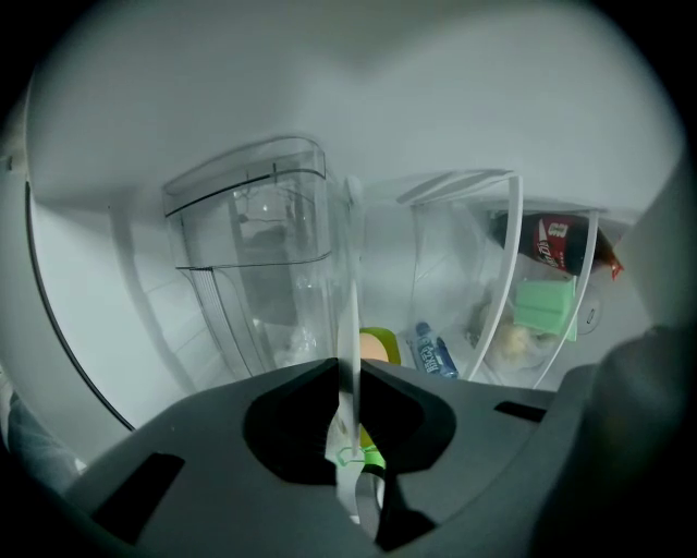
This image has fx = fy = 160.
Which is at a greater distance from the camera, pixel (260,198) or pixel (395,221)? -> Pixel (395,221)
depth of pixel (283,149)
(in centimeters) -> 7.9 centimeters
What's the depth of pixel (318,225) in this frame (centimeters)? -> 9.9 centimeters
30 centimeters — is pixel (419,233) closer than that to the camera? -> No
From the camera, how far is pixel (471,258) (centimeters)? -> 38.4 centimeters
